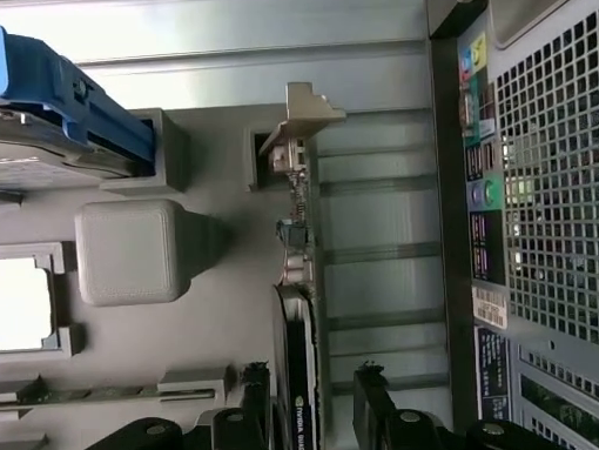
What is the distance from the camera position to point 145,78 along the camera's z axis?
269mm

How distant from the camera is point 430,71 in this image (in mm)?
262

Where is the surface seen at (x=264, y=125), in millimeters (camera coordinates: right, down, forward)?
(-20, -57, 266)

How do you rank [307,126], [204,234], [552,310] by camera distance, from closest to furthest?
[307,126] → [552,310] → [204,234]

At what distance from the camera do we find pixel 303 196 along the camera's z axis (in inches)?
7.83

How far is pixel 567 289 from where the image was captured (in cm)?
17.5

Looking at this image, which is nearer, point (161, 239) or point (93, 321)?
point (161, 239)

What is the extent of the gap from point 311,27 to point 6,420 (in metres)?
0.273

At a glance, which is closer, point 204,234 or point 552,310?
point 552,310

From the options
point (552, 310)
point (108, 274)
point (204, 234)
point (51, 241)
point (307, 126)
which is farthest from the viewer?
point (51, 241)

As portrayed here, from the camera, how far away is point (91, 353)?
25.9 centimetres

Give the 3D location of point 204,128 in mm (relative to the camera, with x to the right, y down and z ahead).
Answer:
(-54, -55, 265)

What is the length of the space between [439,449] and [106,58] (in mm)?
268

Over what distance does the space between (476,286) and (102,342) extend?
0.214 m

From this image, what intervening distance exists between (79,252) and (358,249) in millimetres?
177

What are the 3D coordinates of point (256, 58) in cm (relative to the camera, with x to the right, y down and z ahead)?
(-2.5, -9.6, 27.1)

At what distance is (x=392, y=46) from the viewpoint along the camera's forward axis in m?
0.273

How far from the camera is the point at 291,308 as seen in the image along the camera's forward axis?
0.631 ft

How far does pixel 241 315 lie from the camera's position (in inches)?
10.44

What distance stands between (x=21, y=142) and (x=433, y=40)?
0.216 metres

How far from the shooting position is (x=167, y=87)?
0.270 metres

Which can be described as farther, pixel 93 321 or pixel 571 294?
pixel 93 321

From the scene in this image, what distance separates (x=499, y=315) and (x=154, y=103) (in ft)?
0.725
